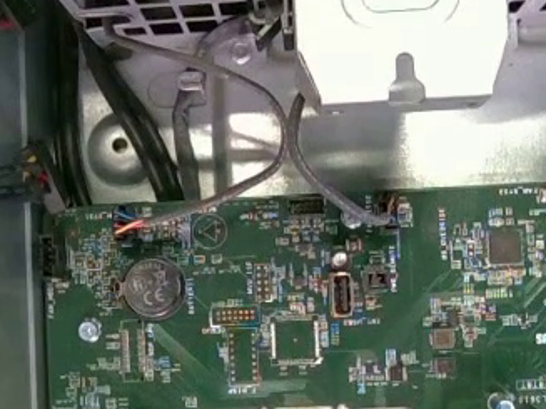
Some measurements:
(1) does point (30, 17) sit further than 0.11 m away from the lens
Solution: Yes.
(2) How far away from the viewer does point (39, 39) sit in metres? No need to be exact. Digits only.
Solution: 0.25
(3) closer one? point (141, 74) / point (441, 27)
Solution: point (441, 27)
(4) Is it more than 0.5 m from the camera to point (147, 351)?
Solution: No.
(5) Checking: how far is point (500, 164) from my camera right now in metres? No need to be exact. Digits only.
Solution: 0.25
